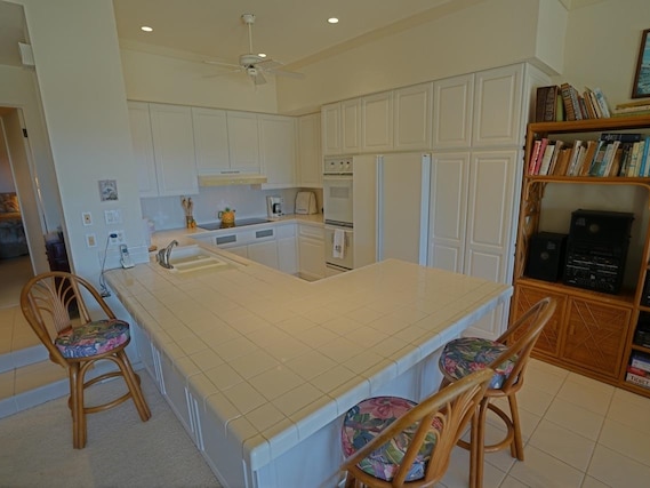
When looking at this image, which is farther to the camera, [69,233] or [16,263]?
[16,263]

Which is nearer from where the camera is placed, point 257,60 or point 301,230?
point 257,60

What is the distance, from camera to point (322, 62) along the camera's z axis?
3805 millimetres

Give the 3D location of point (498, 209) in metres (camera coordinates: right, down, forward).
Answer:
(1.43, -0.28, 2.69)

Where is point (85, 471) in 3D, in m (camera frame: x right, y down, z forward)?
(-1.26, 1.20, 1.81)

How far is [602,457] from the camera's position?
5.83 feet

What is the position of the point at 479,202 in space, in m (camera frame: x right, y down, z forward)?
(1.32, -0.35, 2.79)

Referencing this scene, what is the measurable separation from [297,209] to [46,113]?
3.35 metres

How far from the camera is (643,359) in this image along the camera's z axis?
2247 mm

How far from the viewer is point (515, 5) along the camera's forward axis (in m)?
2.31

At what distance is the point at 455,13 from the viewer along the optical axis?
2.62 m

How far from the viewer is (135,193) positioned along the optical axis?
2.59 metres

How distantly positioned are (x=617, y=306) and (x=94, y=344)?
3.36 m

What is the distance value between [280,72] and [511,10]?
1.79m

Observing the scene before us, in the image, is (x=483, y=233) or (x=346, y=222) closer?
(x=483, y=233)

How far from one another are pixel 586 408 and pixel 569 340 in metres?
0.55

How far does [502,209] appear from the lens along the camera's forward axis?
267 centimetres

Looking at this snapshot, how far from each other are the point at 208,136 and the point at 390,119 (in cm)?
216

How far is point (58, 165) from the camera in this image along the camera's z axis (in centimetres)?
228

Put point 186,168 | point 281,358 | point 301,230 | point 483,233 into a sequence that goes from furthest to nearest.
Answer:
point 301,230 > point 186,168 > point 483,233 > point 281,358

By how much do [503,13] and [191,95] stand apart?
3.14 m

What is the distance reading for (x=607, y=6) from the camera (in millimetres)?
2410

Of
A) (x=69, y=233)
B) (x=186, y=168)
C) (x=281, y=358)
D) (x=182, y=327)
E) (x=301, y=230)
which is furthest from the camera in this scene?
(x=301, y=230)
